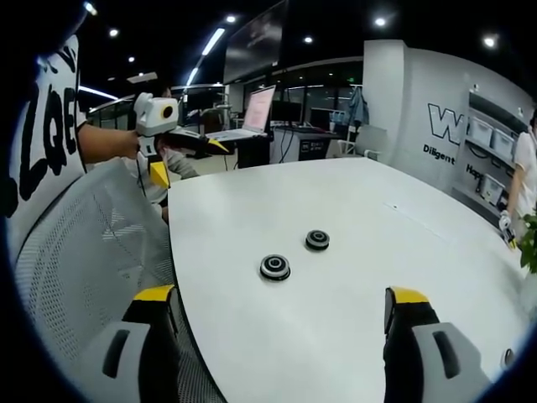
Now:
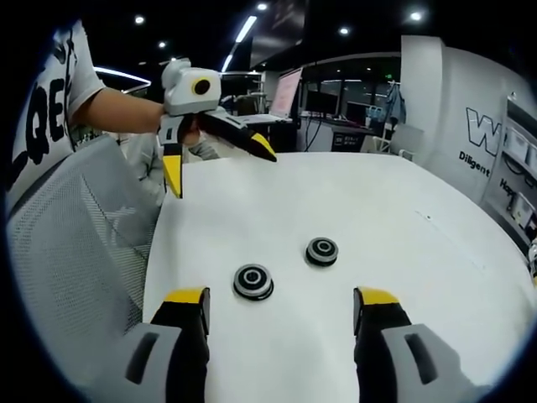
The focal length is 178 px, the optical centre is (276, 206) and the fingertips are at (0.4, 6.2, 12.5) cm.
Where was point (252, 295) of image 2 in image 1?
[276, 276]
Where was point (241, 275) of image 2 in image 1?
[266, 262]
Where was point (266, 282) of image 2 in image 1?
[285, 266]
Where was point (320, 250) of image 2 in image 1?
[316, 238]
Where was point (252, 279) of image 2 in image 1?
[275, 264]
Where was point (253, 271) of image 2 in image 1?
[275, 259]
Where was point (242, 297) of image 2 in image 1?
[267, 279]
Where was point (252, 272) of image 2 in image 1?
[275, 259]
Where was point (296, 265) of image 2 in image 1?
[299, 251]
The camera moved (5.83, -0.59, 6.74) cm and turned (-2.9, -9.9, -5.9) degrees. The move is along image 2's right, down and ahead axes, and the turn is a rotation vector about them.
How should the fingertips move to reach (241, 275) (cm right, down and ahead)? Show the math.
Same point in image 1: (266, 262)
Lens distortion: small
Corrected for the turn = (266, 262) rotated by (2.9, 9.9, 5.9) degrees = (292, 253)
Parallax in x = 292 - 241 = 51 px
Pixels from centre = 292 - 276 = 16 px
Depth = (focal length × move right - pixels from centre × move ahead) / parallax = (178 × 5.83 - 16 × 6.74) / 51 = (1037.74 - 107.84) / 51 = 929.9 / 51 = 18.2 cm
Right of the camera ≈ -3.9 cm
Down from the camera ≈ 7.6 cm
From the fingertips = (right, down, depth) - fingertips = (-3.9, 7.6, 18.2) - (0.4, 6.2, 12.5) = (-4.3, 1.4, 5.7) cm
Between the fingers? no
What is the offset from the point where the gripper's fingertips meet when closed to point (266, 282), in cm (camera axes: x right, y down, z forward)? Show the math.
Same point in image 1: (285, 266)
Lens distortion: small
Corrected for the turn = (285, 266) rotated by (2.9, 9.9, 5.9) degrees = (310, 259)
Parallax in x = 310 - 266 = 44 px
Pixels from centre = 310 - 276 = 34 px
Depth = (focal length × move right - pixels from centre × move ahead) / parallax = (178 × 5.83 - 34 × 6.74) / 44 = (1037.74 - 229.16) / 44 = 808.58 / 44 = 18.4 cm
Right of the camera ≈ -1.1 cm
Down from the camera ≈ 8.4 cm
From the fingertips = (right, down, depth) - fingertips = (-1.1, 8.4, 18.4) - (0.4, 6.2, 12.5) = (-1.5, 2.2, 5.9) cm
Between the fingers? no
